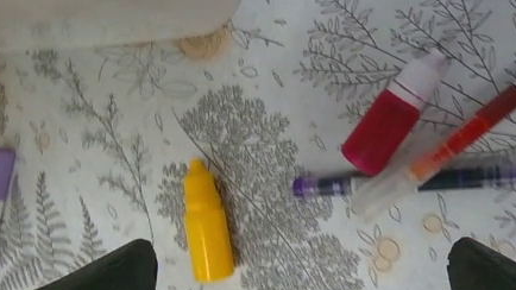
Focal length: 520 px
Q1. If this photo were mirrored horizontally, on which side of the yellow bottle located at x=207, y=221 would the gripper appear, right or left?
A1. left

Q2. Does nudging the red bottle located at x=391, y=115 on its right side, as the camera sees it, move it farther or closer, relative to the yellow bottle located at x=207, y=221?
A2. closer

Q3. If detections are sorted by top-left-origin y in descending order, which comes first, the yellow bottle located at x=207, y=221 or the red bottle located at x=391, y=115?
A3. the yellow bottle

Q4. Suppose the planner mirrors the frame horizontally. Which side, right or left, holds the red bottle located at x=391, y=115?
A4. left

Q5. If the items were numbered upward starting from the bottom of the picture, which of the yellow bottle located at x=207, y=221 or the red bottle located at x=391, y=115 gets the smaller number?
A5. the yellow bottle

